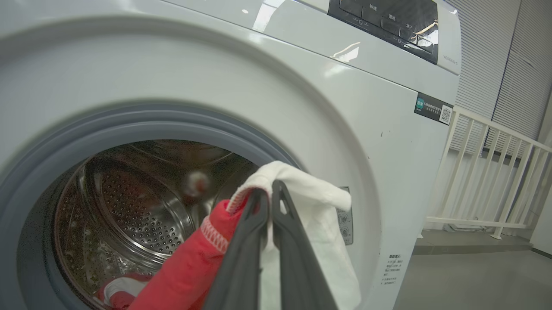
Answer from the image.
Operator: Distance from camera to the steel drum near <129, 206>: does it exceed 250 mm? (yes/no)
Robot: Yes
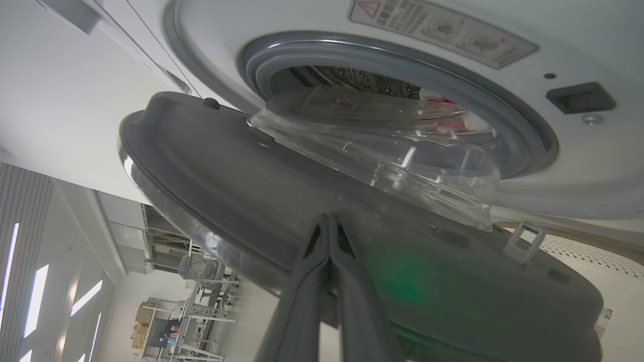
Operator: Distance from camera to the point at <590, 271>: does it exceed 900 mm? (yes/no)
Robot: No
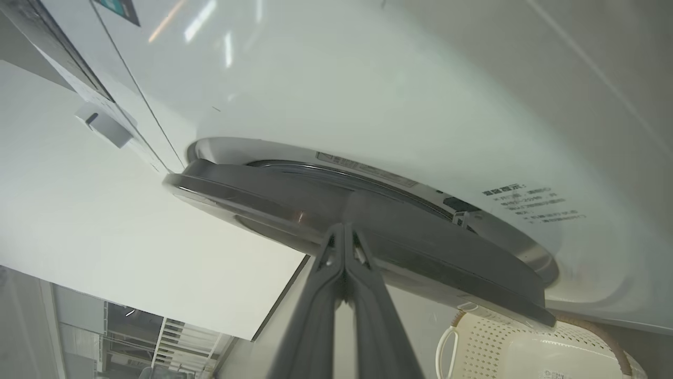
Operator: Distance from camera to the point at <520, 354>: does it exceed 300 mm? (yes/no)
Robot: Yes
